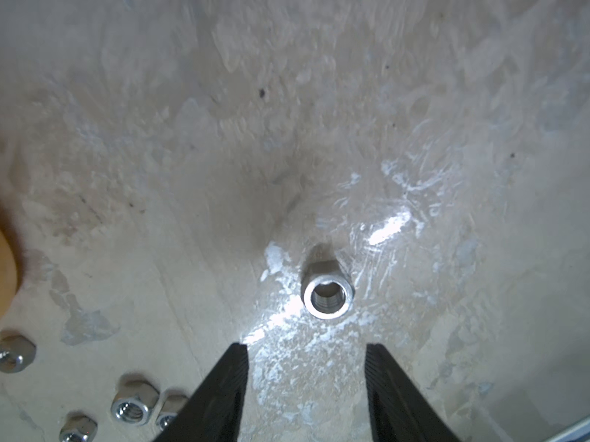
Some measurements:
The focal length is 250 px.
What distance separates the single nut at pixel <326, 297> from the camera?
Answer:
5.2 in.
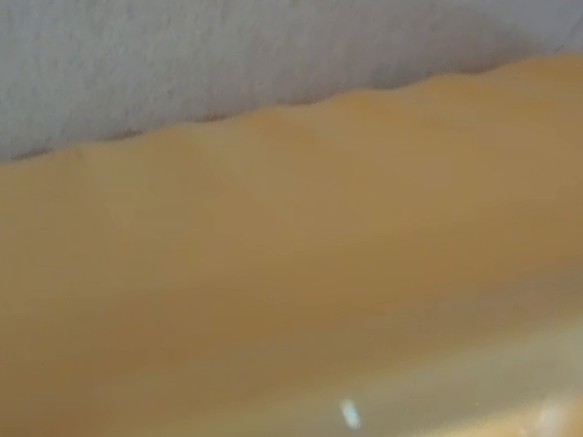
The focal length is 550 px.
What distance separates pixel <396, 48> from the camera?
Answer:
4.1 in.
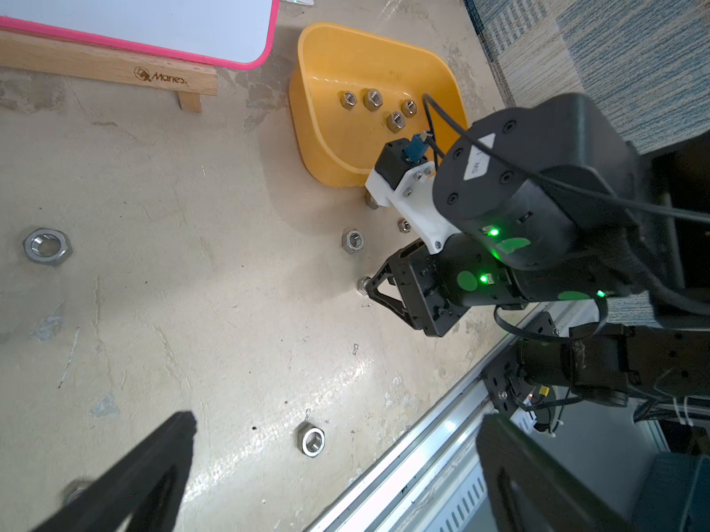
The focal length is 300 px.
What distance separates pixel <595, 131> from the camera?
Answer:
4.7 in.
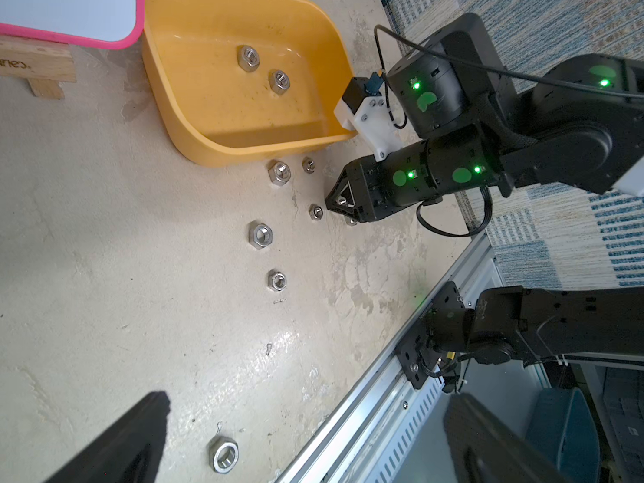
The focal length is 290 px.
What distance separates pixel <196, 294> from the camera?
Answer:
10.9 in.
